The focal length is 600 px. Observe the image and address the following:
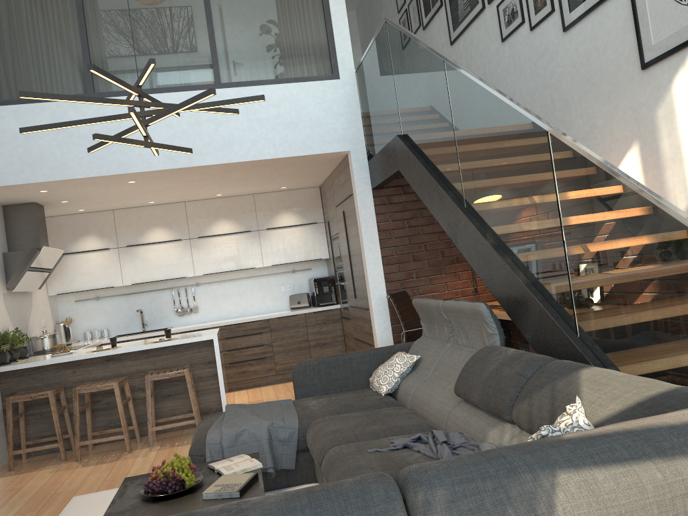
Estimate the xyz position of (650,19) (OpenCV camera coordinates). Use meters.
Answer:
(1.81, -1.41, 3.52)

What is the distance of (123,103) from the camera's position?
2844 mm

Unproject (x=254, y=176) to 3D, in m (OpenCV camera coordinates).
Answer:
(-0.96, -0.88, 6.40)

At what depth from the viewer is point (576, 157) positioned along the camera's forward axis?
2.49 m

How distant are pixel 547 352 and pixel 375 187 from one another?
3096 millimetres

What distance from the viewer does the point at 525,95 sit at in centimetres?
505

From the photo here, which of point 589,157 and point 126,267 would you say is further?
point 126,267

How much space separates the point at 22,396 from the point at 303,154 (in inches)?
127

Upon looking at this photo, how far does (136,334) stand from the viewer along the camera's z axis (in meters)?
7.06

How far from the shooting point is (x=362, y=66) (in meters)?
5.67

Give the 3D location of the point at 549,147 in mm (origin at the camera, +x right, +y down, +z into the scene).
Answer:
(927, -498, 2682)

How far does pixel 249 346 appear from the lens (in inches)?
286

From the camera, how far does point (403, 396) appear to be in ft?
12.7

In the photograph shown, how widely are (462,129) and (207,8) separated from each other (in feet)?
10.6

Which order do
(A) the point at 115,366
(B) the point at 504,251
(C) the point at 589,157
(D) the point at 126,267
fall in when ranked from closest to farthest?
(C) the point at 589,157 < (B) the point at 504,251 < (A) the point at 115,366 < (D) the point at 126,267

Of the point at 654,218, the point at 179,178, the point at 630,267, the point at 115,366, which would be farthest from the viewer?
the point at 179,178

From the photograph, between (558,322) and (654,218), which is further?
(558,322)

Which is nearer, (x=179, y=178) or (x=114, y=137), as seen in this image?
(x=114, y=137)

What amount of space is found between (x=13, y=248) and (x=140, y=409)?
2170mm

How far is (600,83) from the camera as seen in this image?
4063 millimetres

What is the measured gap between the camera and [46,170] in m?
5.24

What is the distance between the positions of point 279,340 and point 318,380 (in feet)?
10.2

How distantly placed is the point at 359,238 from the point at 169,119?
210 centimetres
